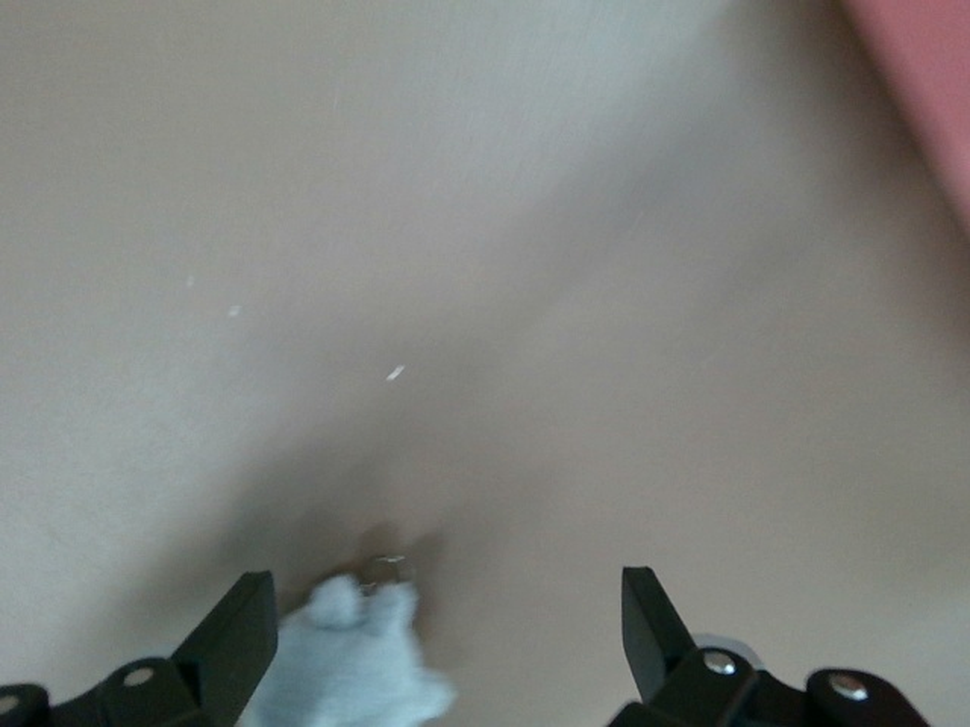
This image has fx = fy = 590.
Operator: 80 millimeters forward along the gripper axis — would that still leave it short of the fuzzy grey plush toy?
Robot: Yes
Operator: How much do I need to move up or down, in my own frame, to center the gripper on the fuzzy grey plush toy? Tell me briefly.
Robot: Roughly 110 millimeters down.
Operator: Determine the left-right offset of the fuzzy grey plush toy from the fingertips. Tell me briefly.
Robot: Close to 70 millimeters left.
